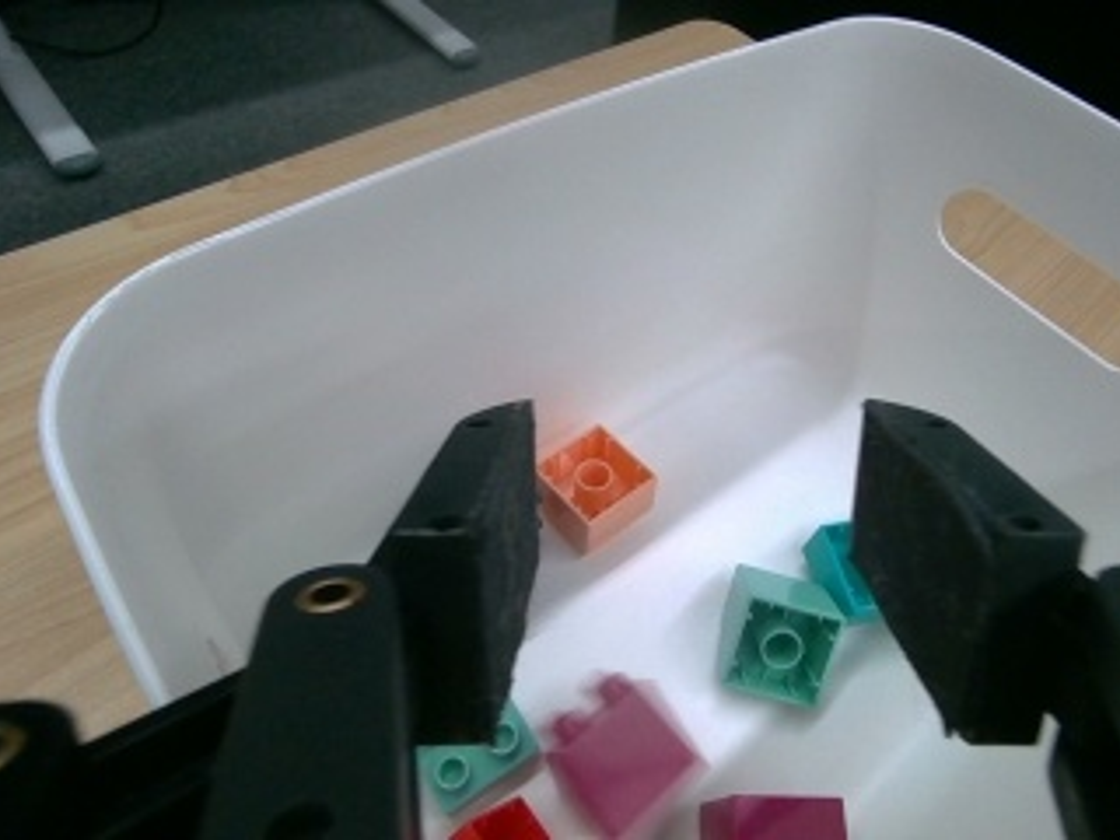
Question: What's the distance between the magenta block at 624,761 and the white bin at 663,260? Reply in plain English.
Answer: Around 6.0 inches, point to point.

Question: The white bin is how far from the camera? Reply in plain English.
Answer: Depth: 9.7 inches.

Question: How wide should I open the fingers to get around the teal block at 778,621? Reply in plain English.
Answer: Probably around 1.4 inches.

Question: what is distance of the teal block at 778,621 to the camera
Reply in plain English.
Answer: Around 9.4 inches.

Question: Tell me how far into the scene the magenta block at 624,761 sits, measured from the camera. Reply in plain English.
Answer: Roughly 8.7 inches from the viewpoint.

